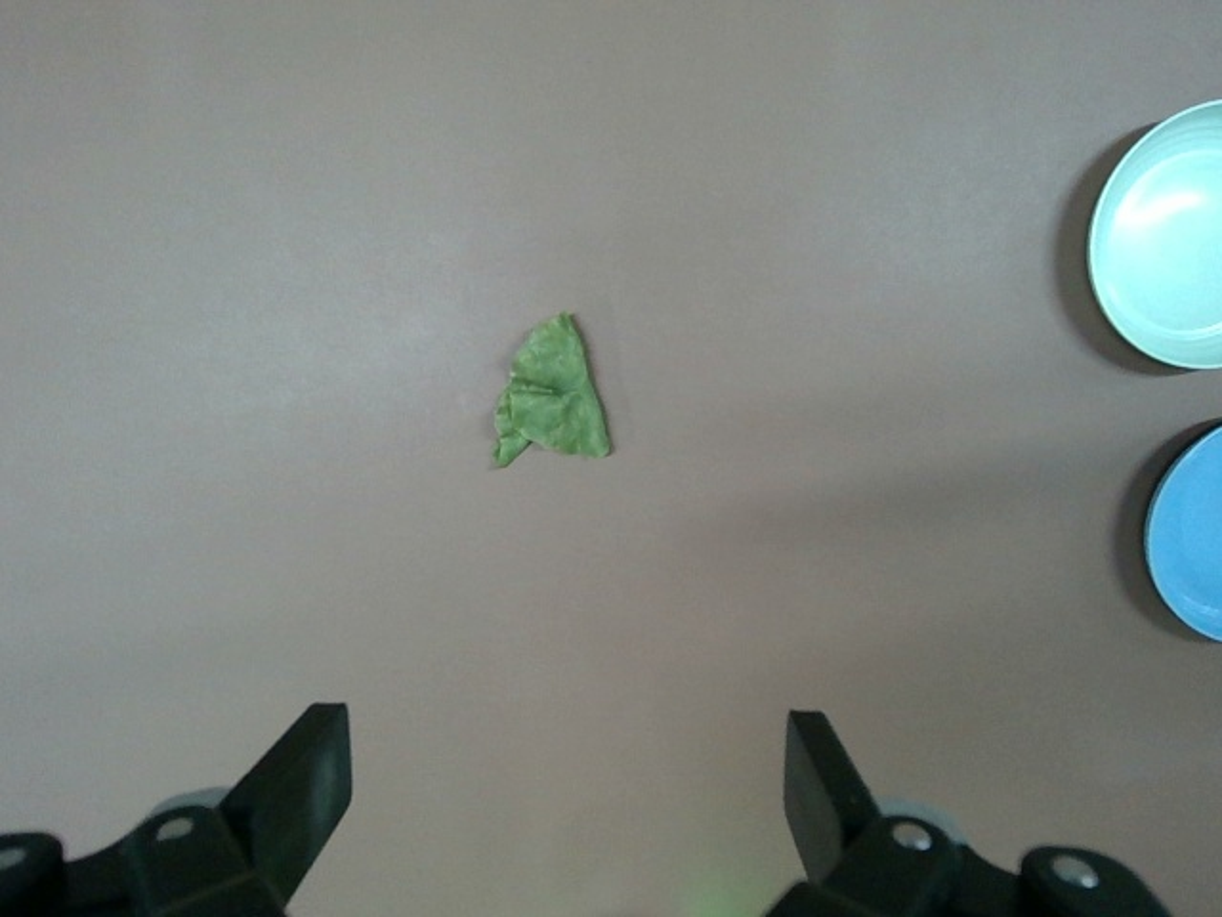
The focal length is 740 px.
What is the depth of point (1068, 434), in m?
0.608
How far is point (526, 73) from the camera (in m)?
0.562
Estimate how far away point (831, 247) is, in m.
0.584
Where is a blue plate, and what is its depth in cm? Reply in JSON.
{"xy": [1156, 228], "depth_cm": 57.7}
